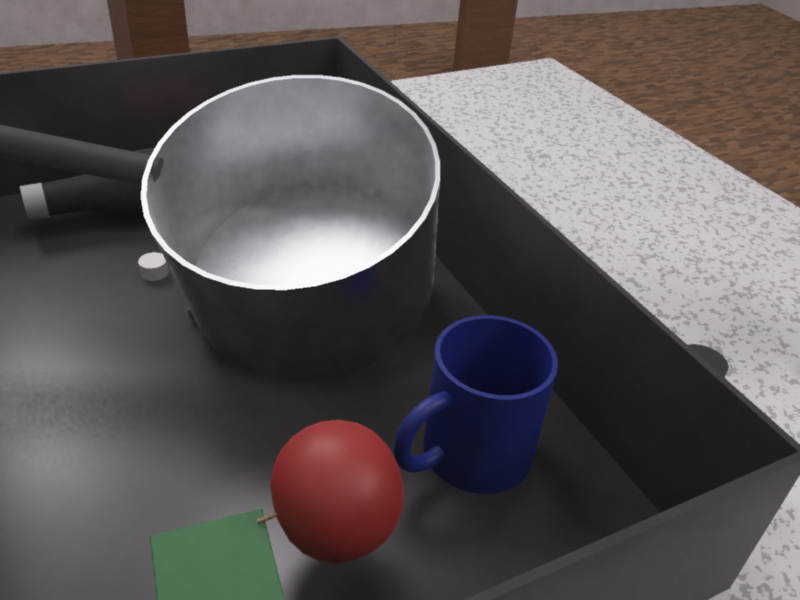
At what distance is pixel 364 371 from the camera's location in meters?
0.561

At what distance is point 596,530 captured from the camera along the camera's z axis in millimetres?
464

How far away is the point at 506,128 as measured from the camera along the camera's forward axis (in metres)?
0.907

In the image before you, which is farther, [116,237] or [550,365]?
[116,237]

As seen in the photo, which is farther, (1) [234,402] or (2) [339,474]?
(1) [234,402]

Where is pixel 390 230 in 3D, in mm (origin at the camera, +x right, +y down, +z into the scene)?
(-8, -57, 619)

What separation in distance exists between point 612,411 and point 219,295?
26.6cm

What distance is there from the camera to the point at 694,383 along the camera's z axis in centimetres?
42.3

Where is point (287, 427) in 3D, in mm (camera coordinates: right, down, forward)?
(-77, 87, 514)

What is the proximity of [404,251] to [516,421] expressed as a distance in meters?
0.126

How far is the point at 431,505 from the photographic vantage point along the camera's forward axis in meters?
0.471

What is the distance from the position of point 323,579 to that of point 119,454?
16.2 centimetres

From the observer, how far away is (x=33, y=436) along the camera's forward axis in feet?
1.621

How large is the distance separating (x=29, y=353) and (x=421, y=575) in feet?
1.089

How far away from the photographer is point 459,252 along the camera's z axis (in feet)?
2.103

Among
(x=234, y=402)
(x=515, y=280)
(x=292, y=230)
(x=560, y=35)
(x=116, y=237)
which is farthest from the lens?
(x=560, y=35)

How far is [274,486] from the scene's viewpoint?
38.4 centimetres
